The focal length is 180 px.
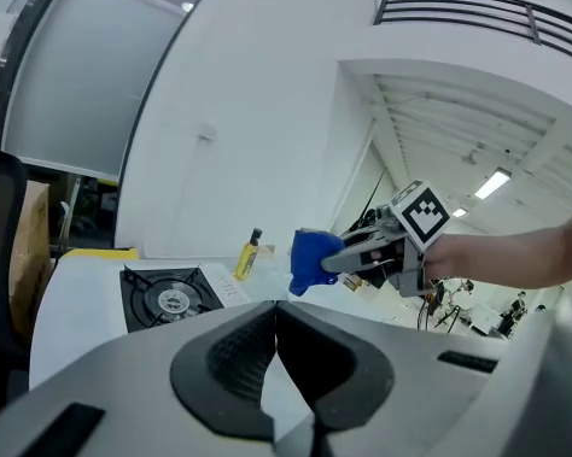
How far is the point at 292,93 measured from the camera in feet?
3.751

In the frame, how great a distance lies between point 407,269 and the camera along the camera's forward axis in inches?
8.60

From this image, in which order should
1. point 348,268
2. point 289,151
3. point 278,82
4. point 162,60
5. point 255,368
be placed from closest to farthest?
1. point 255,368
2. point 348,268
3. point 162,60
4. point 278,82
5. point 289,151

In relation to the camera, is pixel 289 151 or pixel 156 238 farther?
pixel 289 151

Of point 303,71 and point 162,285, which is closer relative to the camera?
point 162,285

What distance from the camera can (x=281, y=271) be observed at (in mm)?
846

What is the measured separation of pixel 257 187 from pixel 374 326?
1369 millimetres

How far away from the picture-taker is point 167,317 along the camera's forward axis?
299 millimetres

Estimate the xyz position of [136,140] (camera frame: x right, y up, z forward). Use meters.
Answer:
(-0.737, 0.430, 0.677)

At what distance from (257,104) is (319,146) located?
778 mm

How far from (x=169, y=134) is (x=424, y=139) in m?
3.216

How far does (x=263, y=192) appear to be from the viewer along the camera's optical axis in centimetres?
143.4

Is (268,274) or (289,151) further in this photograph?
(289,151)

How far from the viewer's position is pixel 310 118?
1.380 meters

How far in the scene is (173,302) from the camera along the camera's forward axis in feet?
1.132

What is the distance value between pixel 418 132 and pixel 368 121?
34.24 inches

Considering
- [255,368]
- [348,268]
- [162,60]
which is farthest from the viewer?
[162,60]

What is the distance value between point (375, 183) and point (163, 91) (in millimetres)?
3923

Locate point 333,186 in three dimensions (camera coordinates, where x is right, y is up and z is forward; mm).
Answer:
(583, 509, 2145)

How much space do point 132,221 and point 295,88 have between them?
141.8 cm

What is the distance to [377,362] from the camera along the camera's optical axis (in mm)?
54

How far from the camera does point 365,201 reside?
364.4 cm

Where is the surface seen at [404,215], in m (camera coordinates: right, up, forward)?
(0.148, 0.015, 0.206)
